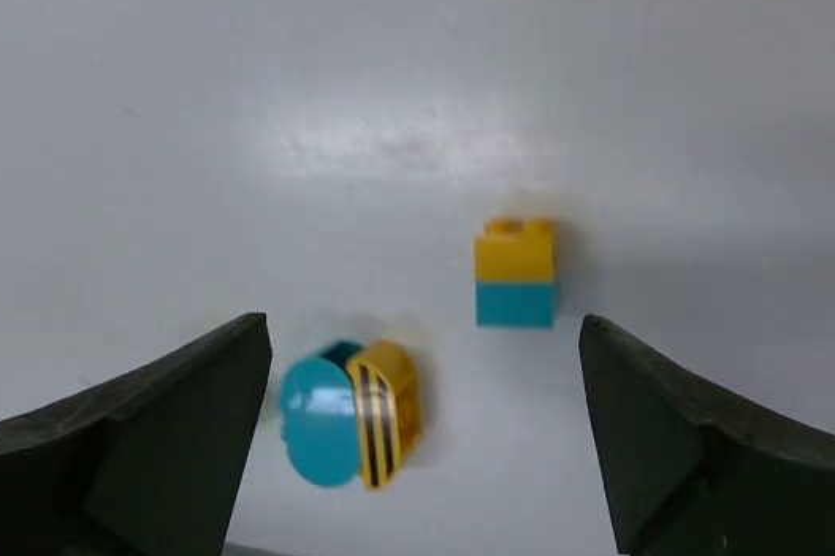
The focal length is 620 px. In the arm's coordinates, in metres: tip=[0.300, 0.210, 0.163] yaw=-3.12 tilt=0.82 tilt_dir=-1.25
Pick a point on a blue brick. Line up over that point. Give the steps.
Blue brick: pixel (504, 304)
Spot straight below the gripper: (516, 274)
Offset right in the picture ≈ -0.005 m
Offset up in the picture ≈ -0.013 m
Picture right, in the arm's axes = (cos(yaw), sin(yaw)) = (cos(-3.12), sin(-3.12)) = (-1.000, -0.022)
Picture up, in the arm's axes = (-sin(yaw), cos(yaw)) = (0.022, -1.000)
Move = offset right × picture right + offset up × picture up = -0.005 × (-1.000, -0.022) + (-0.013) × (0.022, -1.000) = (0.005, 0.013) m
New position = tip + move = (0.300, 0.210) + (0.005, 0.013) = (0.305, 0.223) m
Length of the move = √(0.005² + 0.013²) = 0.014 m
Lined up to begin with (within 0.02 m)? 0.014 < 0.02, so yes
